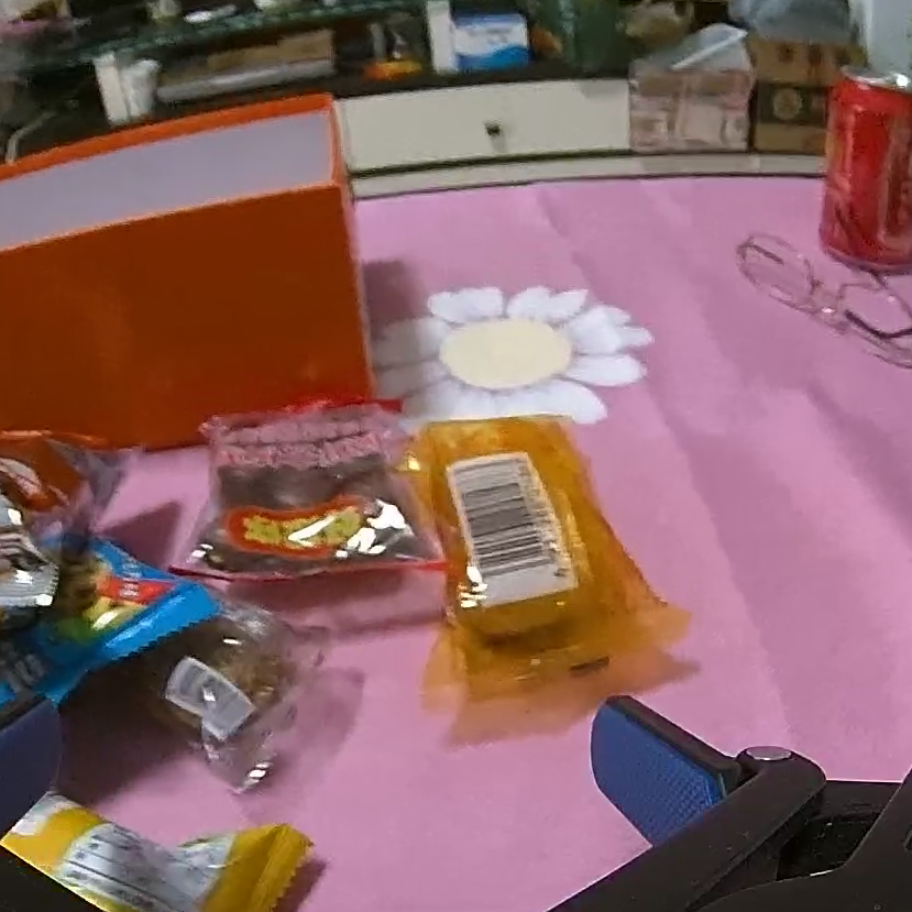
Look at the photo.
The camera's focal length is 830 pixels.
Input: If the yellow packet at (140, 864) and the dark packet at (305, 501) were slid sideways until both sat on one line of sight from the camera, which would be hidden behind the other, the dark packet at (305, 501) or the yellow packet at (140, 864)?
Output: The dark packet
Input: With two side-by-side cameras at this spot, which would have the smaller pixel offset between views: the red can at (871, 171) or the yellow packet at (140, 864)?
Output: The red can
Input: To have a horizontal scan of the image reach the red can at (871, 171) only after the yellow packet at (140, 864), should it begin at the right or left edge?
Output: Left
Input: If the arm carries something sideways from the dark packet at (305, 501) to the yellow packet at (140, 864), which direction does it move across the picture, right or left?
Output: Left
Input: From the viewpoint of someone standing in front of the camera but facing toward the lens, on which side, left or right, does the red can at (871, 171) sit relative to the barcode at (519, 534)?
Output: Left
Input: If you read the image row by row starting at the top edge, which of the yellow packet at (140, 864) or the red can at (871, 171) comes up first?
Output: The red can
